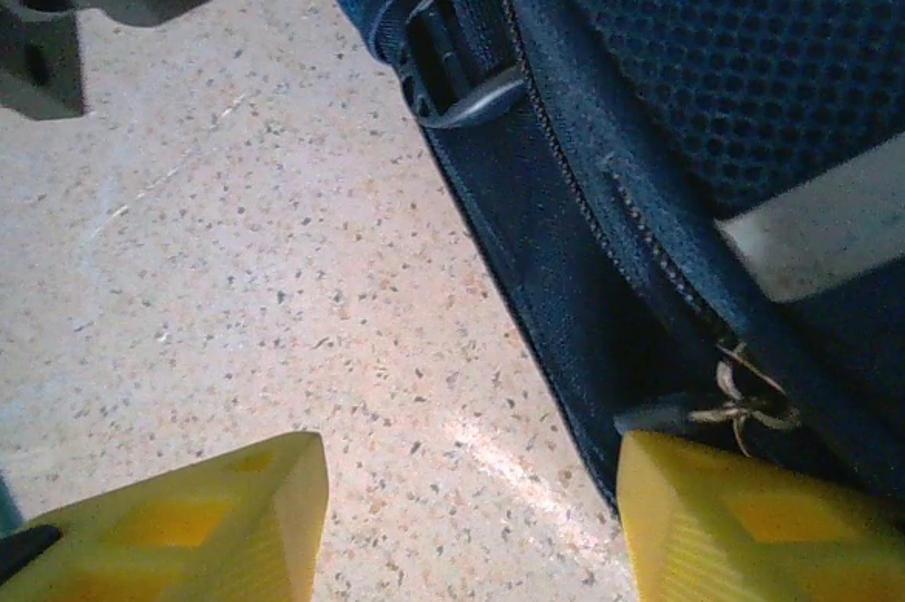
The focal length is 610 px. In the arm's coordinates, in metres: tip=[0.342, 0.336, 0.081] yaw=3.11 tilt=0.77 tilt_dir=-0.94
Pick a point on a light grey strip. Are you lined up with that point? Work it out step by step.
Light grey strip: at (847, 224)
Where the gripper would land if it went straight down: (608, 403)
Gap right in the picture ≈ 0.051 m
Gap up in the picture ≈ 0.031 m
Picture right, in the arm's axes = (cos(yaw), sin(yaw)) = (cos(3.11), sin(3.11)) = (-1.000, 0.032)
Picture up, in the arm's axes = (-sin(yaw), cos(yaw)) = (-0.032, -1.000)
Move = gap right · picture right + gap up · picture up = 0.051 · (-1.000, 0.032) + 0.031 · (-0.032, -1.000) = (-0.052, -0.029) m
New position = tip + move = (0.342, 0.336) + (-0.052, -0.029) = (0.290, 0.307) m
Length of the move = √((-0.052)² + (-0.029)²) = 0.060 m
Lined up (within 0.02 m)? 0.060 ≥ 0.02, so no
